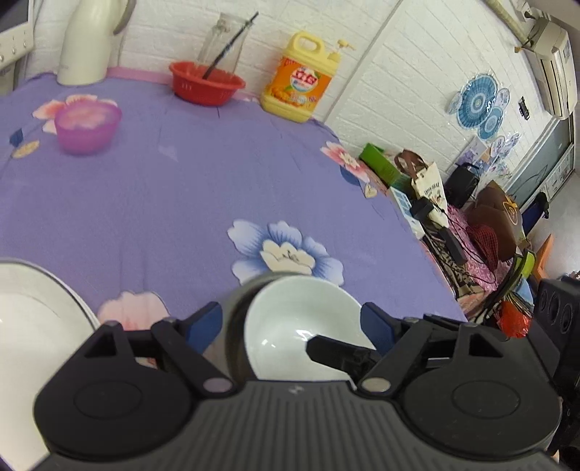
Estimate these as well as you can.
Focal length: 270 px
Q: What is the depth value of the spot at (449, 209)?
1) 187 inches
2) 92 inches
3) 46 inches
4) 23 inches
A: 3
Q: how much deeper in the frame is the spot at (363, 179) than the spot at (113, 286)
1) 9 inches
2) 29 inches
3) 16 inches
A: 3
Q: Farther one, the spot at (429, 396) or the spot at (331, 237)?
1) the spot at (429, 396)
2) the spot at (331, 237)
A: 2
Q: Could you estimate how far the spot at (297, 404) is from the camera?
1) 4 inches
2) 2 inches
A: 2
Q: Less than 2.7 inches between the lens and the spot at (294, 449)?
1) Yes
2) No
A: 1
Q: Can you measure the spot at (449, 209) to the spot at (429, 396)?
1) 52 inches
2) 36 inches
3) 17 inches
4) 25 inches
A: 1
